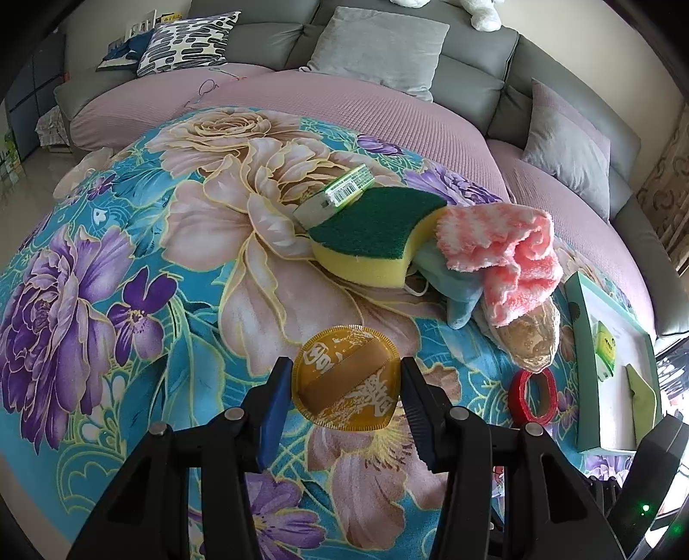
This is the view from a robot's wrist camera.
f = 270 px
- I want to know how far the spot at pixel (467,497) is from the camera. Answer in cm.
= 4.3
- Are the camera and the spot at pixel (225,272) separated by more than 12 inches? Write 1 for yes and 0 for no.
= 0
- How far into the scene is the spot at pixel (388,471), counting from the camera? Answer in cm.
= 13.4
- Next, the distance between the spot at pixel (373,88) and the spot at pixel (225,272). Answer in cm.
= 64.5
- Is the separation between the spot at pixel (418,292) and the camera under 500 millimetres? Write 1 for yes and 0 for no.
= 1
